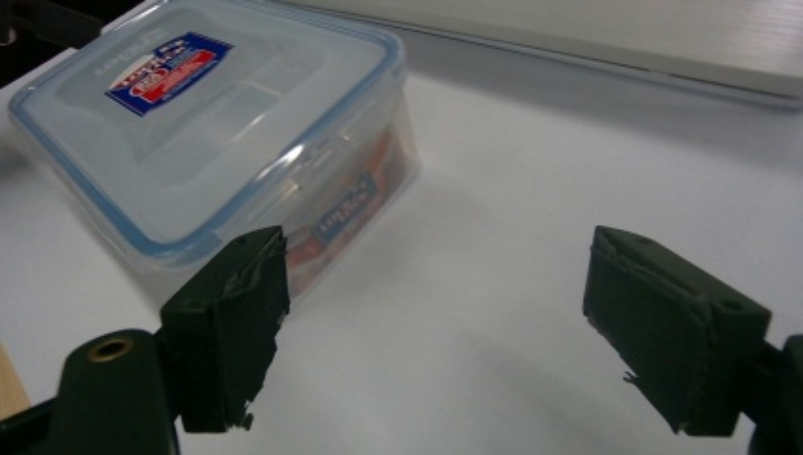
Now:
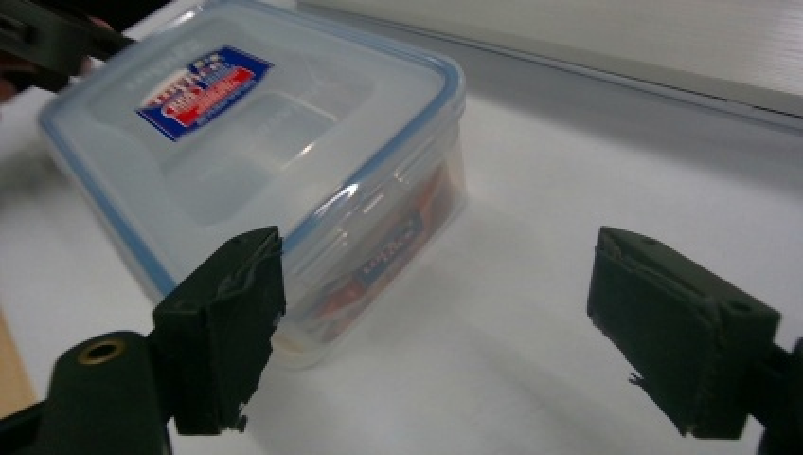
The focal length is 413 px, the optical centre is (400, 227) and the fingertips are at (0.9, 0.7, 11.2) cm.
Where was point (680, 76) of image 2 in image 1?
[628, 54]
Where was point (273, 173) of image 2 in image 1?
[233, 137]
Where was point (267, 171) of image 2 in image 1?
[227, 136]
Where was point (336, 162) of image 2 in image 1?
[288, 124]
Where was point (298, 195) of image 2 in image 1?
[254, 153]
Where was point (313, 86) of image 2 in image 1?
[269, 62]
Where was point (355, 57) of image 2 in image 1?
[307, 36]
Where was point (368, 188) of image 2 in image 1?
[316, 145]
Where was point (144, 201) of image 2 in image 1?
[114, 170]
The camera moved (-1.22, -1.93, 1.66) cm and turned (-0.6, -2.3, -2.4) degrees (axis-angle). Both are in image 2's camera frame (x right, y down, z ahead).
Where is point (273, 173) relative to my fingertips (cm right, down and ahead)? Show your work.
In image 1: (233, 137)
Lens distortion: small
Without the rotation = (233, 137) rotated by (0.6, 2.3, 2.4) degrees = (256, 127)
Disparity in y = 127 - 173 = -46 px
Pixels from centre = 127 - 227 = -100 px
Depth = (focal length * move down - pixels from centre * move ahead) / disparity = (413 * (-1.93) - (-100) * 1.66) / (-46) = (-797.09 - (-166)) / (-46) = -631.09 / (-46) = 13.7 cm
Right of the camera = (x - centre x) * depth / focal length = (273 - 400) * 13.7 / 413 = -4.2 cm
Down from the camera = (y - centre y) * depth / focal length = (173 - 227) * 13.7 / 413 = -1.8 cm
From the fingertips = (right, down, depth) - fingertips = (-4.2, -1.8, 13.7) - (0.9, 0.7, 11.2) = (-5.1, -2.5, 2.5) cm
Between the fingers? no
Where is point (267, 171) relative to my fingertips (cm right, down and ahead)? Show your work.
In image 1: (227, 136)
Lens distortion: small
Without the rotation = (227, 136) rotated by (0.6, 2.3, 2.4) degrees = (250, 126)
Disparity in y = 126 - 171 = -45 px
Pixels from centre = 126 - 227 = -101 px
Depth = (focal length * move down - pixels from centre * move ahead) / disparity = (413 * (-1.93) - (-101) * 1.66) / (-45) = (-797.09 - (-167.66)) / (-45) = -629.43 / (-45) = 14.0 cm
Right of the camera = (x - centre x) * depth / focal length = (267 - 400) * 14.0 / 413 = -4.5 cm
Down from the camera = (y - centre y) * depth / focal length = (171 - 227) * 14.0 / 413 = -1.9 cm
From the fingertips = (right, down, depth) - fingertips = (-4.5, -1.9, 14.0) - (0.9, 0.7, 11.2) = (-5.4, -2.6, 2.8) cm
Between the fingers? no
